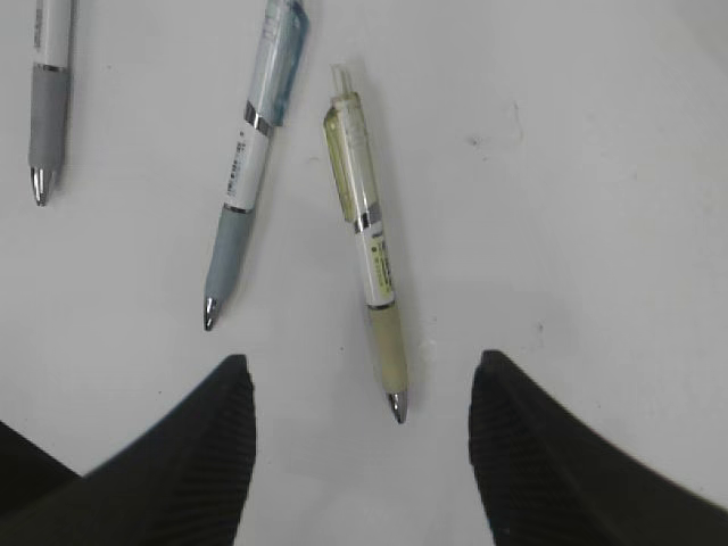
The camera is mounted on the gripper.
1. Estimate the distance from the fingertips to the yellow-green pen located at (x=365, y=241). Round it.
11 centimetres
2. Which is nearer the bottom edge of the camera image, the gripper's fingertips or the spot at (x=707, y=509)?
the spot at (x=707, y=509)
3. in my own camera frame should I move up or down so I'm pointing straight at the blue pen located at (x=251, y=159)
up
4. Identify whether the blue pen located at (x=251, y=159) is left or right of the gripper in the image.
left
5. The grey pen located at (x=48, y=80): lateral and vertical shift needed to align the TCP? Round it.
left 12 centimetres and up 4 centimetres
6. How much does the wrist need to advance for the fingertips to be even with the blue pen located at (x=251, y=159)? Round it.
11 centimetres
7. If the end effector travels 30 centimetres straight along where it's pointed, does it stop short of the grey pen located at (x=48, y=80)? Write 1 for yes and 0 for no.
0
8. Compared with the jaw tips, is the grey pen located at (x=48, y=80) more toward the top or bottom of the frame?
top
